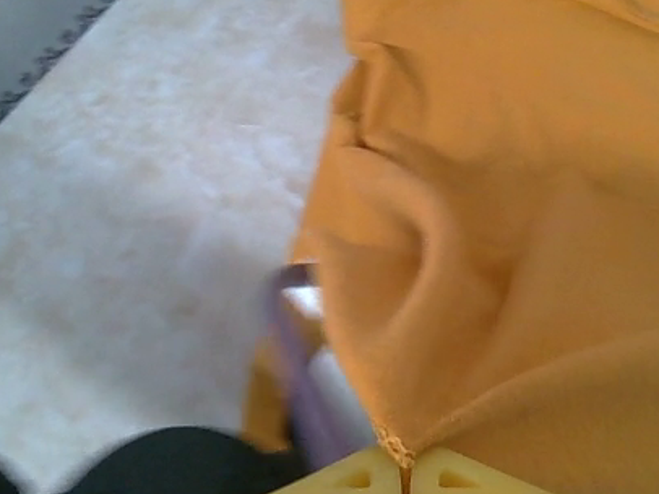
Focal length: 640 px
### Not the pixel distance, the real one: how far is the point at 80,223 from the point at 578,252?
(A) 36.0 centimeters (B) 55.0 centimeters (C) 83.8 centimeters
A

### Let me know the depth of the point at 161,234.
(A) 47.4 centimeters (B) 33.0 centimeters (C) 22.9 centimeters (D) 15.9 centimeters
A

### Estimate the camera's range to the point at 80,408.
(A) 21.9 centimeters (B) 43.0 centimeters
B

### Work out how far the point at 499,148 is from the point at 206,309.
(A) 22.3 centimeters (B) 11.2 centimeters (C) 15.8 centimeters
A

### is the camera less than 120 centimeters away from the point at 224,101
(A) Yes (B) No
A

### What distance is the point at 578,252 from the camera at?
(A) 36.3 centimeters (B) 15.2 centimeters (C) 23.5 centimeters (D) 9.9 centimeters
A

